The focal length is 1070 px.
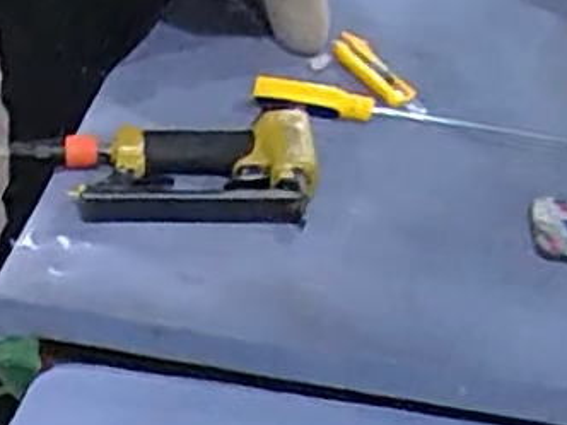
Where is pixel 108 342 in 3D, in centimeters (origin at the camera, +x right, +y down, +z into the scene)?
(-12.8, 9.5, 77.8)

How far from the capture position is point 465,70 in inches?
43.12

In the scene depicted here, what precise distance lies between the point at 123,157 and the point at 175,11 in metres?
0.367

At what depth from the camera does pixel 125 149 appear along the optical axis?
0.890 metres

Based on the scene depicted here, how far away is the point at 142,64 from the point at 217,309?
0.405m

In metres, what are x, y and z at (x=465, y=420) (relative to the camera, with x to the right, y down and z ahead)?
(0.126, 0.145, 0.769)

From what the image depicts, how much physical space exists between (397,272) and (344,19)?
49.9 cm

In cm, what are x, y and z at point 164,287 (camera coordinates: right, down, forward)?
(-8.7, 5.5, 77.9)

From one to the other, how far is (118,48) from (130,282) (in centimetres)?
39.7

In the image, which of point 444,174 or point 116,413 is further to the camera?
point 444,174

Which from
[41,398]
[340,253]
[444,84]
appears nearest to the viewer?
[41,398]

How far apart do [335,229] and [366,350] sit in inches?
4.87

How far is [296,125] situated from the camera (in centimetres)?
90.7

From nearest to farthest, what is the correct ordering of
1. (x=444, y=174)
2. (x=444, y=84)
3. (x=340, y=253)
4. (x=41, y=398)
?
(x=41, y=398) < (x=340, y=253) < (x=444, y=174) < (x=444, y=84)

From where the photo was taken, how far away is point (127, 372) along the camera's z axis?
771 millimetres

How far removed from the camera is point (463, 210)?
913mm

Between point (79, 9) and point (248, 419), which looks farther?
point (79, 9)

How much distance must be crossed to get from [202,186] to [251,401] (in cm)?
19.8

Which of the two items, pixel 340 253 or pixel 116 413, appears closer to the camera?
pixel 116 413

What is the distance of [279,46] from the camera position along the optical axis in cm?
113.2

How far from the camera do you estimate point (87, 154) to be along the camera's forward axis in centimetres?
89.9

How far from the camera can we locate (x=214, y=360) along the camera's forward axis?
30.64 inches

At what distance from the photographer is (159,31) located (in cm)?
115.3
